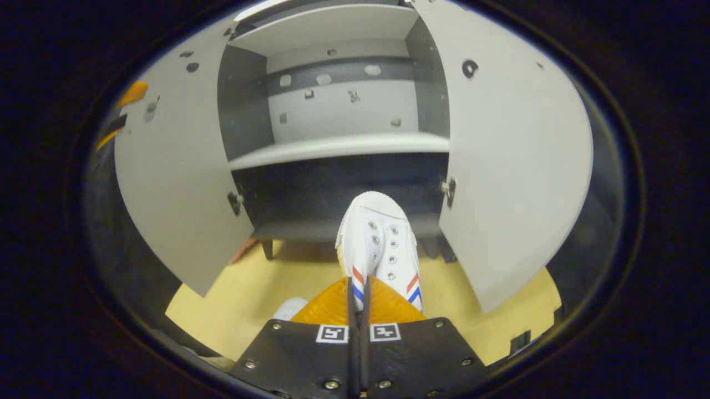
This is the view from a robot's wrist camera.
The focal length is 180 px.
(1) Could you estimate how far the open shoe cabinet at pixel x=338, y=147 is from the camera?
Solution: The camera depth at the open shoe cabinet at pixel x=338, y=147 is 28.1 centimeters.
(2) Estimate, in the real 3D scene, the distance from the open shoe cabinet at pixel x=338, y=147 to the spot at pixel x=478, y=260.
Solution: The distance from the open shoe cabinet at pixel x=338, y=147 to the spot at pixel x=478, y=260 is 30.1 centimeters.
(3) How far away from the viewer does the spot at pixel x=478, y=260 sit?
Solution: As far as I can tell, the spot at pixel x=478, y=260 is 20.7 centimeters from the camera.
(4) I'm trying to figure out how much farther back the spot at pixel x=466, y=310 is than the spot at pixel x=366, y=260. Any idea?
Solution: Measured from the camera, the spot at pixel x=466, y=310 sits behind the spot at pixel x=366, y=260 by 11.8 centimeters.
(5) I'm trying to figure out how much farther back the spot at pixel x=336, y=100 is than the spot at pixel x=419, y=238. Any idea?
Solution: Relative to the camera, the spot at pixel x=336, y=100 is deeper than the spot at pixel x=419, y=238 by 11.4 centimeters.
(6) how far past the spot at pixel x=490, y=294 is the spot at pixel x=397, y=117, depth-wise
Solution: The depth gap between the spot at pixel x=490, y=294 and the farther spot at pixel x=397, y=117 is 32.1 centimeters.
